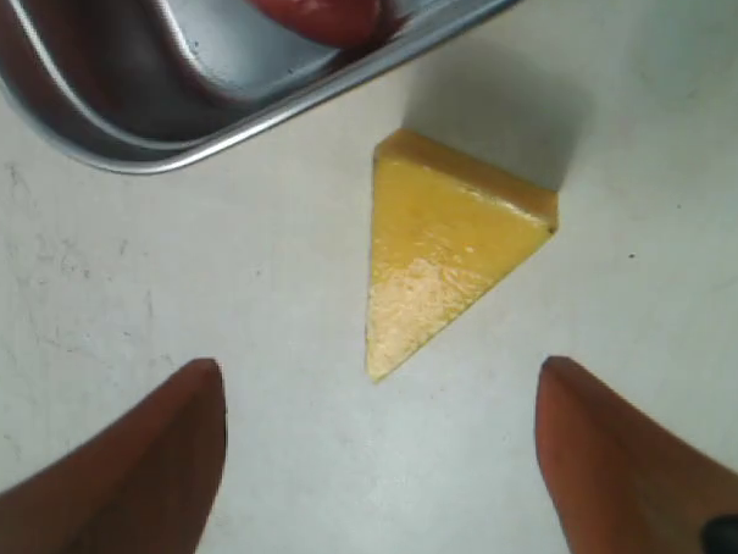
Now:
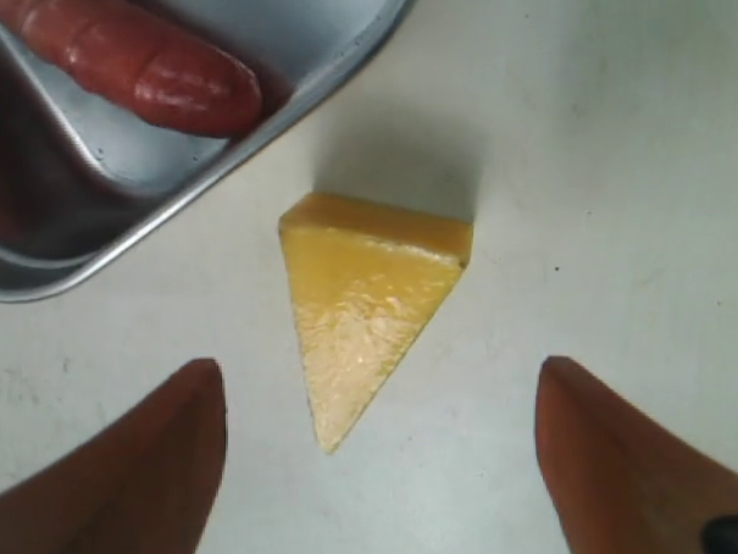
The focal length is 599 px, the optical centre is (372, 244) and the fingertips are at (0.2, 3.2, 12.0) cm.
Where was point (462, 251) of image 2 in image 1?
[551, 217]
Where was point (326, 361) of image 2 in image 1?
[392, 295]
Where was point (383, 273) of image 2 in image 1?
[469, 222]
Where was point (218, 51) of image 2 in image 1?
out of view
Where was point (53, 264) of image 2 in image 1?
[144, 142]
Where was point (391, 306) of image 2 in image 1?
[469, 256]
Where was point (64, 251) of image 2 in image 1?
[156, 133]
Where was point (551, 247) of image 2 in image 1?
[632, 233]
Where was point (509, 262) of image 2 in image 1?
[587, 239]
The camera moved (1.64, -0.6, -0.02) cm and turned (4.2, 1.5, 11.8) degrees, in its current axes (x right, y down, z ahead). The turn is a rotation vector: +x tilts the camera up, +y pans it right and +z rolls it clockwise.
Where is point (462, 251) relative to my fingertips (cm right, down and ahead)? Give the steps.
In image 1: (551, 217)
Lens distortion: small
Corrected for the turn = (551, 217) rotated by (-4.2, -1.5, -11.8) degrees = (529, 227)
Shift in x = 529 - 462 = 67 px
Pixels from centre = 529 - 372 = 157 px
Depth = (focal length · move right - pixels from centre · move ahead) / shift = (599 · 1.64 - 157 · (-0.02)) / 67 = (982.36 - (-3.14)) / 67 = 985.5 / 67 = 14.7 cm
Right of the camera = (x - centre x) · depth / focal length = (462 - 372) · 14.7 / 599 = 2.2 cm
Down from the camera = (y - centre y) · depth / focal length = (251 - 244) · 14.7 / 599 = 0.2 cm
From the fingertips = (right, down, depth) - fingertips = (2.2, 0.2, 14.7) - (0.2, 3.2, 12.0) = (2.0, -3.0, 2.7) cm
Between the fingers? no
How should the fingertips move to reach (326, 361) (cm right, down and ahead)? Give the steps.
In image 1: (392, 295)
Lens distortion: small
Corrected for the turn = (392, 295) rotated by (-4.2, -1.5, -11.8) degrees = (391, 336)
Shift in x = 391 - 326 = 65 px
Pixels from centre = 391 - 372 = 19 px
Depth = (focal length · move right - pixels from centre · move ahead) / shift = (599 · 1.64 - 19 · (-0.02)) / 65 = (982.36 - (-0.38)) / 65 = 982.74 / 65 = 15.1 cm
Right of the camera = (x - centre x) · depth / focal length = (326 - 372) · 15.1 / 599 = -1.2 cm
Down from the camera = (y - centre y) · depth / focal length = (361 - 244) · 15.1 / 599 = 2.9 cm
From the fingertips = (right, down, depth) - fingertips = (-1.2, 2.9, 15.1) - (0.2, 3.2, 12.0) = (-1.4, -0.3, 3.1) cm
Between the fingers? no
